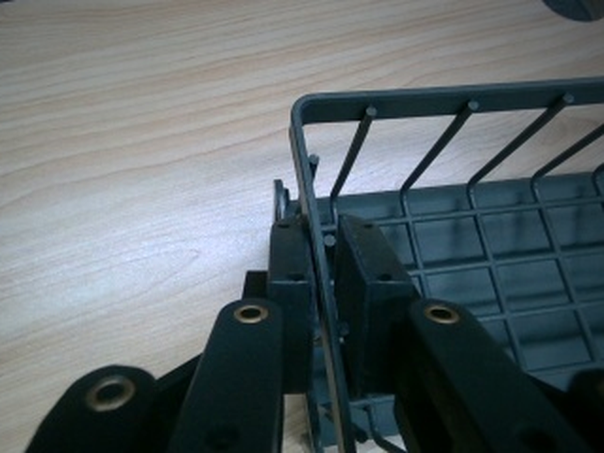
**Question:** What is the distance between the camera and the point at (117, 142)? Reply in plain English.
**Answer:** The point at (117, 142) lies at roughly 20.2 cm from the camera.

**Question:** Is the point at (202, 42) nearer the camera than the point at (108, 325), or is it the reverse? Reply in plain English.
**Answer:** Between the point at (108, 325) and the point at (202, 42), the nearer to the camera turns out to be the point at (108, 325).

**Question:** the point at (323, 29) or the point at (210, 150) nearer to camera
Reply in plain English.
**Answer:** Of the point at (323, 29) and the point at (210, 150), the lower depth value goes to the point at (210, 150).

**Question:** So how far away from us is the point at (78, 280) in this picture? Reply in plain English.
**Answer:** The point at (78, 280) lies at roughly 17.8 cm from the camera.

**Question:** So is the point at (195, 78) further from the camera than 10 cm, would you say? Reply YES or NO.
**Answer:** YES.

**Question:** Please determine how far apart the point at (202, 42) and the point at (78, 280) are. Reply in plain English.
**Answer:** The distance separating the point at (202, 42) and the point at (78, 280) is roughly 14.4 cm.

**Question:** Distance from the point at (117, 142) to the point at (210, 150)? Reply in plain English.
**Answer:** The distance from the point at (210, 150) to the point at (117, 142) is 4.7 cm.

